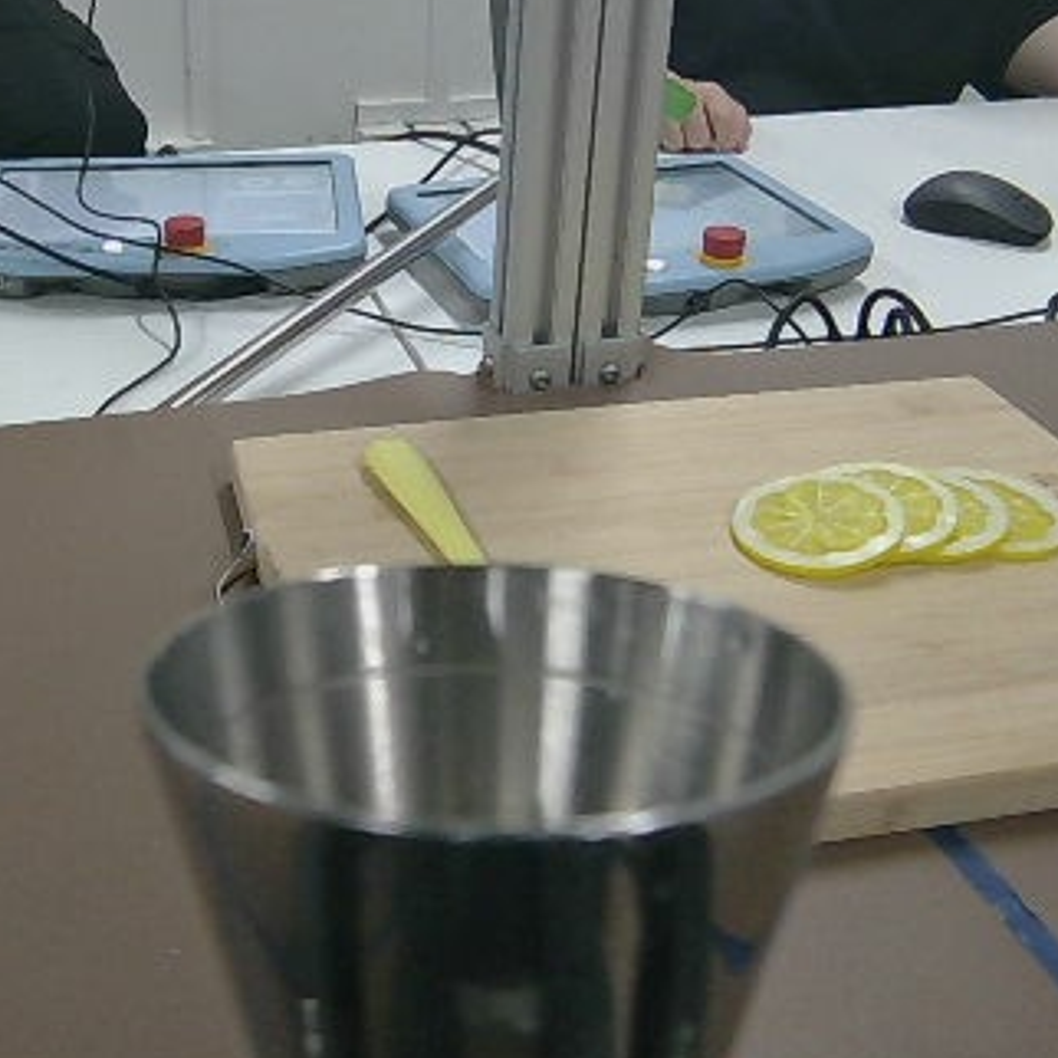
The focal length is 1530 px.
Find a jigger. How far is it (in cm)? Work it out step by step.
Position in the image: (530, 931)
Edges: (188, 847), (806, 847)
Span in the image = 806 - 188 = 618 px
Actual span: about 7.6 cm
Depth = focal length * actual span / span in the image = 1530 * 7.6 / 618 = 18.8 cm
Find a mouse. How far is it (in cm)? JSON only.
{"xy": [984, 208], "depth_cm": 115.0}
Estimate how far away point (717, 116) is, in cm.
136.2
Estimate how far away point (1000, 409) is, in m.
0.637
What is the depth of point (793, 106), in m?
1.566
